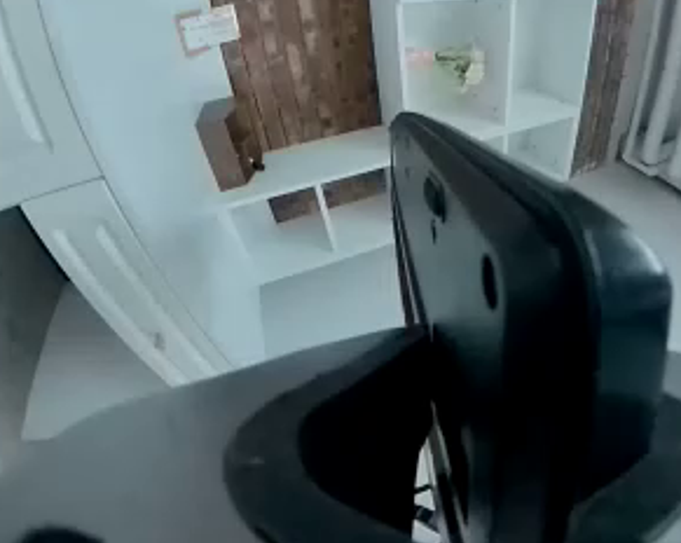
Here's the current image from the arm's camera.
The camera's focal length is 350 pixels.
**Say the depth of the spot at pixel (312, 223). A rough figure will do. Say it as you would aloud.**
One hundred twenty-two centimetres

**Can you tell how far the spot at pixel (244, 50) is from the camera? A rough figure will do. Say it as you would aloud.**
Ninety-one centimetres

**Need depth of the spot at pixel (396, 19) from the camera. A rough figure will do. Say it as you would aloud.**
Sixty-five centimetres

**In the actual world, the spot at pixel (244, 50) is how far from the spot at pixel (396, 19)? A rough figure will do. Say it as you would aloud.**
Forty-eight centimetres

